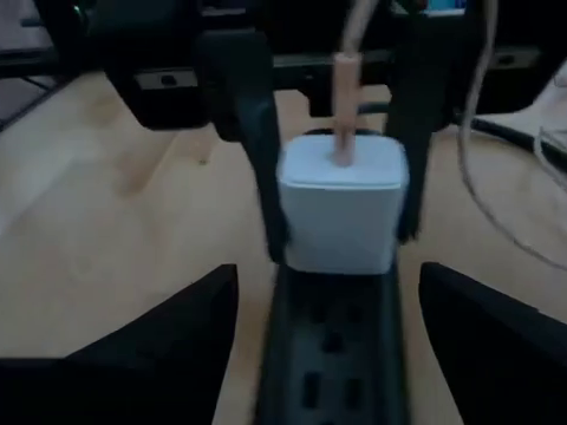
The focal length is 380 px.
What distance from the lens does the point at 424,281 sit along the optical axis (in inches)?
3.93

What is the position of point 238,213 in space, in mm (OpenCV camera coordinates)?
(-30, 0, 253)

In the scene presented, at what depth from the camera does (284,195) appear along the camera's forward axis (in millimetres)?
110

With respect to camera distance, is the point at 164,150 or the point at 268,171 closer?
the point at 268,171

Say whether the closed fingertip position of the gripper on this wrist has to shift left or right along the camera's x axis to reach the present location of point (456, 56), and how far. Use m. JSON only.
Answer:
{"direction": "right", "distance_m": 0.046}

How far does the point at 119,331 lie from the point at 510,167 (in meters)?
0.273

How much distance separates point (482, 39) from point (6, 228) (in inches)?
12.00

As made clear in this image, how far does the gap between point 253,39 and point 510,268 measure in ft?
0.551

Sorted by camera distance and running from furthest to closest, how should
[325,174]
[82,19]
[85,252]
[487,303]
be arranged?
[82,19], [85,252], [325,174], [487,303]

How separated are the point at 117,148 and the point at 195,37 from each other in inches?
9.26

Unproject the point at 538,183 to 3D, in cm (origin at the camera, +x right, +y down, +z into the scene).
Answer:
(16.6, -1.9, 24.4)

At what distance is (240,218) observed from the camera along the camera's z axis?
0.247 meters

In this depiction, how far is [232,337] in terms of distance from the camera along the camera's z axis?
0.098 m

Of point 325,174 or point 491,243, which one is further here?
point 491,243

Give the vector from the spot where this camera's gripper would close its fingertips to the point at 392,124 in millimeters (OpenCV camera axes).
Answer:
(23, -48, 16)

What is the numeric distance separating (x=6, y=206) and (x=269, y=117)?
0.864 ft

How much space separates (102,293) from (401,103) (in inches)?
7.18

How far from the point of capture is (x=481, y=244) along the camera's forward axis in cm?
20.8

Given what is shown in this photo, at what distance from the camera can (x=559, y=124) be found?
0.964ft

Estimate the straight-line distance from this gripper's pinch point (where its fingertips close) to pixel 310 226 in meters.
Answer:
0.017

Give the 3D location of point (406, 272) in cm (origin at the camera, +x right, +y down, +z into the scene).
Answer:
(6.5, 3.2, 20.0)

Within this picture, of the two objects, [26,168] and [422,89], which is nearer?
[422,89]

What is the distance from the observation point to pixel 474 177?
25.5cm

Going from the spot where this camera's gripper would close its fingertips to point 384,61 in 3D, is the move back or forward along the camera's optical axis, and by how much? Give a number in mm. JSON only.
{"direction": "forward", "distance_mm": 39}

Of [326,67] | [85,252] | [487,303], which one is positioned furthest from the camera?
[85,252]

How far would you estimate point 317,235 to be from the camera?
0.117 m

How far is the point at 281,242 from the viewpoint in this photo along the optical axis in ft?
0.395
